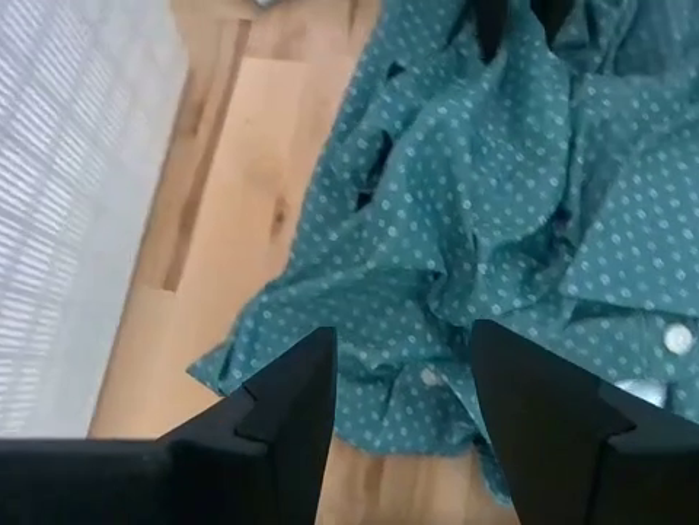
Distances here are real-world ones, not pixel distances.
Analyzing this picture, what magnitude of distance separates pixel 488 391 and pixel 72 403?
0.765 feet

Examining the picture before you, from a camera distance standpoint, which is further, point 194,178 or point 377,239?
point 194,178

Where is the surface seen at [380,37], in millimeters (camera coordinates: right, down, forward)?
(18, -127, 266)

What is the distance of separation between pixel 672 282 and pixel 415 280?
0.107 metres

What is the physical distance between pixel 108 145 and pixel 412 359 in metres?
0.189

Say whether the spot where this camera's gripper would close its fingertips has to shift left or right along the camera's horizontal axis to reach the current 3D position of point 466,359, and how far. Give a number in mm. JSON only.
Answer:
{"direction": "right", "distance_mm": 44}

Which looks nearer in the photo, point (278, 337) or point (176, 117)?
point (278, 337)

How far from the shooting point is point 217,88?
0.328m

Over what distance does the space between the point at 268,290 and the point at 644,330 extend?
170 mm

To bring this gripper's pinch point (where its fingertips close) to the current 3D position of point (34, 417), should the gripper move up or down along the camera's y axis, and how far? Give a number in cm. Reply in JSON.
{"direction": "down", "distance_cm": 5.1}

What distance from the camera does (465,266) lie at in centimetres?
21.0

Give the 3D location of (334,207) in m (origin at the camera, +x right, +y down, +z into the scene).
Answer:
(-0.008, -0.028, 0.243)

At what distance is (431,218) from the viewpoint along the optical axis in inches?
8.19

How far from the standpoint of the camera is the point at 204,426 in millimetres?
62

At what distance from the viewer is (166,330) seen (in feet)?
0.930

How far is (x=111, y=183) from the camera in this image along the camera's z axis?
252 millimetres

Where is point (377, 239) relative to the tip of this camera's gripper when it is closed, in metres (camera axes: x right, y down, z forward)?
(0.000, -0.030, 0.107)

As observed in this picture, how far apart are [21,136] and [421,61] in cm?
19.0

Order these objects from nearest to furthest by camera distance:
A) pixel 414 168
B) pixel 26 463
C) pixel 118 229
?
pixel 26 463, pixel 414 168, pixel 118 229

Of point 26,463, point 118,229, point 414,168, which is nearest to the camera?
point 26,463

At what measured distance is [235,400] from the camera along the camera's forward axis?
0.069 meters

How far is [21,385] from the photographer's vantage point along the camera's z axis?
8.09 inches

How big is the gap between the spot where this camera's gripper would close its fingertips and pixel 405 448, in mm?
156

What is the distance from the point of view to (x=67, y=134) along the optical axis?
0.213 m

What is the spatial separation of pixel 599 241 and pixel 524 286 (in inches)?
1.46

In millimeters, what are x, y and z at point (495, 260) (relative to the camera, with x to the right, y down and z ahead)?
(66, -1, 212)
